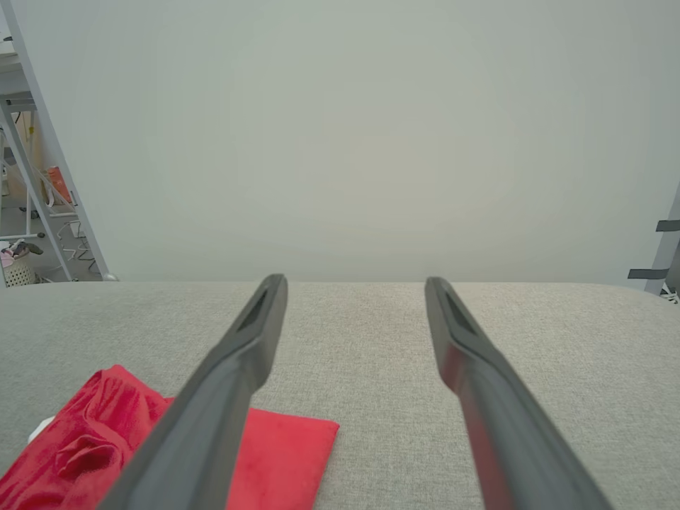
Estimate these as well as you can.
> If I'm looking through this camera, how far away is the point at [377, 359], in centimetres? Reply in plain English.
The depth is 33.6 cm.
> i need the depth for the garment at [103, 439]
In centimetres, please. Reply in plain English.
Around 21.8 cm.
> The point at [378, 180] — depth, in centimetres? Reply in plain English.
I'd estimate 63.5 cm.
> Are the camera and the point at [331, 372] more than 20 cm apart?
yep
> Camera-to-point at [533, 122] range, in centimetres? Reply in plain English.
Looks like 54.7 cm.
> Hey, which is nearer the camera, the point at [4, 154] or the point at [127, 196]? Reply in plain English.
Looks like the point at [127, 196].
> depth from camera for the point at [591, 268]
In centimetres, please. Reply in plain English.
63.2 cm from the camera.
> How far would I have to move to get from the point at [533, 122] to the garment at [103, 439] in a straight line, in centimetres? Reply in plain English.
About 65.4 cm, straight-line.
